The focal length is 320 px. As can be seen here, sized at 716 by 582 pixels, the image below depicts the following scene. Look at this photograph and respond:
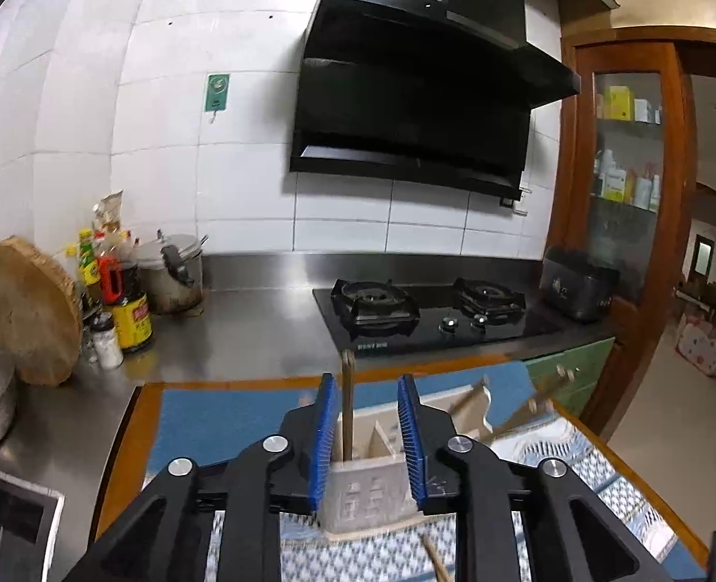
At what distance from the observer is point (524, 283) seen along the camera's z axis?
4.340 feet

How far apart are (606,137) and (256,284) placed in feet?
5.254

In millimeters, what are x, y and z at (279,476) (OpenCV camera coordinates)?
(-20, 47, 69)

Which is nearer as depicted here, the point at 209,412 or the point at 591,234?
the point at 209,412

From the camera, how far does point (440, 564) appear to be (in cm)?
23.1

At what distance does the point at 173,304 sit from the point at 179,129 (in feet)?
1.797

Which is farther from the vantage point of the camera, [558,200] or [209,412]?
[558,200]

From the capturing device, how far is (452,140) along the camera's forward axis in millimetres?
968

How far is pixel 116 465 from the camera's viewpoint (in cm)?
30.2

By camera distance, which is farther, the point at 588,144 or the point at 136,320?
the point at 588,144

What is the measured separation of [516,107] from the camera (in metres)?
0.965

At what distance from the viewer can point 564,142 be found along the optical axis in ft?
3.780

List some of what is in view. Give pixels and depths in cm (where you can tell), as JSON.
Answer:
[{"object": "white slotted utensil holder", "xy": [364, 495], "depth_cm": 24.2}, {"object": "round wooden block", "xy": [24, 310]}, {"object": "wooden chopstick", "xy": [347, 403]}, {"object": "blue mat", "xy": [220, 423], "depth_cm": 40.6}, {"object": "gas hob", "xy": [430, 315], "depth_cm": 92.4}]

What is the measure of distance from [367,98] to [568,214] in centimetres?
105.4

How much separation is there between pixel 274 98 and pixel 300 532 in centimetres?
106.0

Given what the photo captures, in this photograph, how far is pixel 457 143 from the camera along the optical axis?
3.210ft

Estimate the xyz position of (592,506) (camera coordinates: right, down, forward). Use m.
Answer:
(0.054, 0.049, 0.045)

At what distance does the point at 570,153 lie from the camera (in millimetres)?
1135
